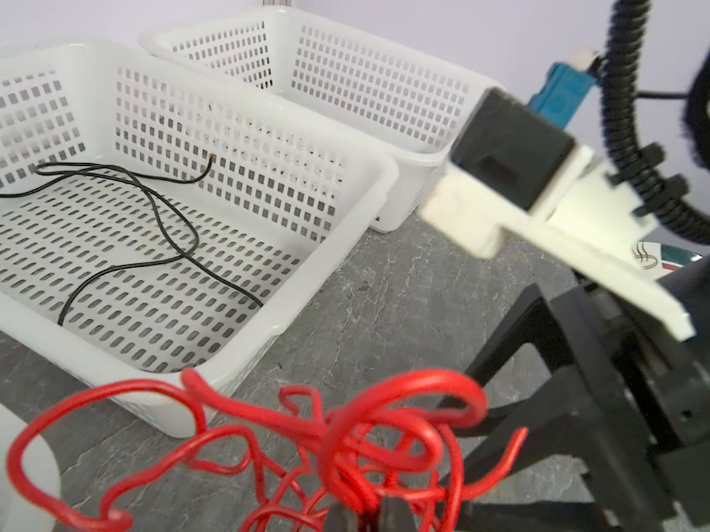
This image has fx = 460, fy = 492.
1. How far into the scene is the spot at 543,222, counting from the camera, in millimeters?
141 millimeters
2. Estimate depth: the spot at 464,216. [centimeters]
14.8 centimeters
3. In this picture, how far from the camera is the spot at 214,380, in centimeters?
19.2 centimeters
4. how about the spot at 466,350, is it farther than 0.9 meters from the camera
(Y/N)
N
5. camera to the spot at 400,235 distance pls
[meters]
0.470 meters
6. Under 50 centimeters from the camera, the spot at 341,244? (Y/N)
Y
